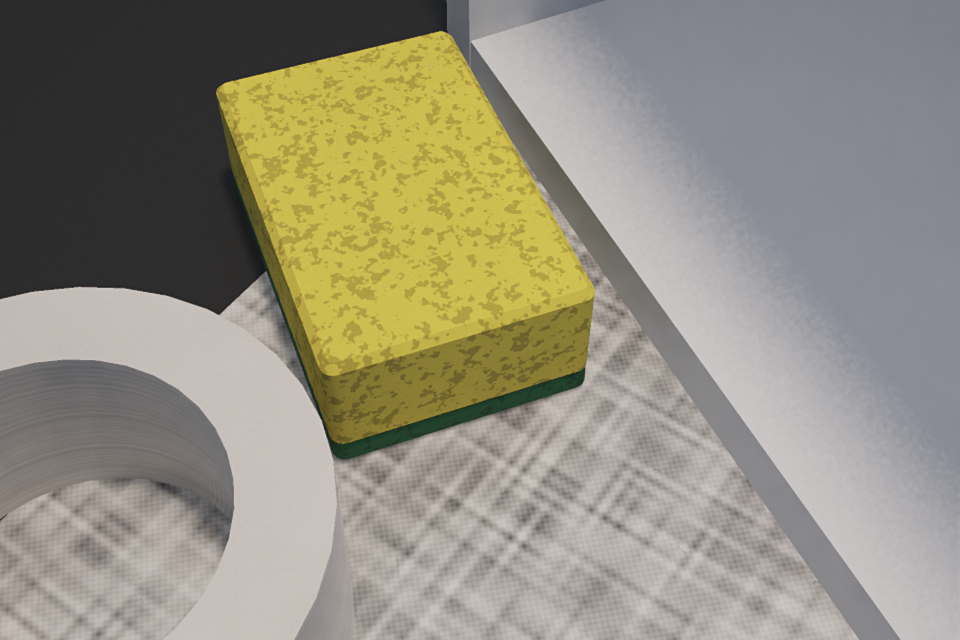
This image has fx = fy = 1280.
[request] Length of the straight line joining the surface at (514, 127) and the sponge at (404, 242)? (in cm)
[reply] roughly 8.4 centimeters
[request] Along the viewing direction, how far away is the sponge at (404, 242)? (in cm)
[reply] roughly 30.6 centimeters
[request] Is the surface at (215, 537) nearer to the camera than the surface at (514, 127), or the other way round?
[reply] the surface at (215, 537)
[request] How far off is the surface at (371, 561) from whoever took this picture? (in cm)
[reply] roughly 29.6 centimeters
[request] what depth is the surface at (254, 258) at
(in cm)
[reply] roughly 35.3 centimeters
[request] Tell me the distance between the surface at (215, 537) and the surface at (681, 199). (in cm)
[reply] roughly 15.0 centimeters
